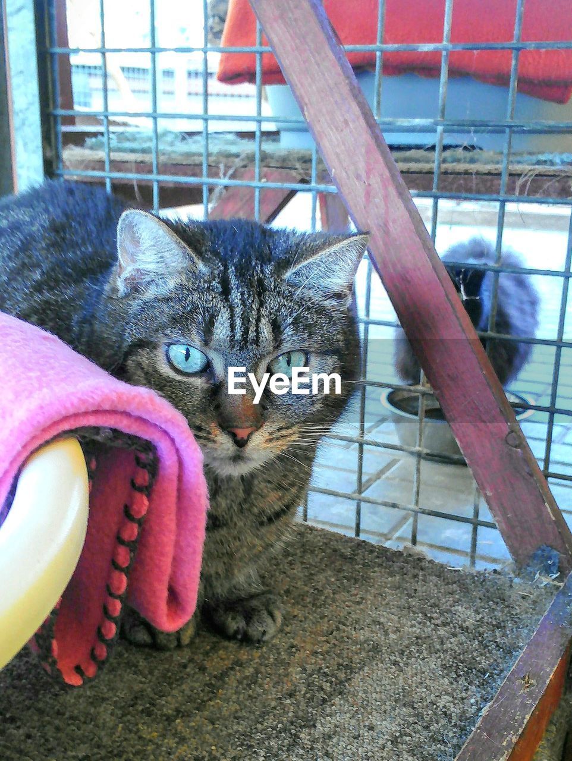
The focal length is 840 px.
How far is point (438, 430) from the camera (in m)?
0.768
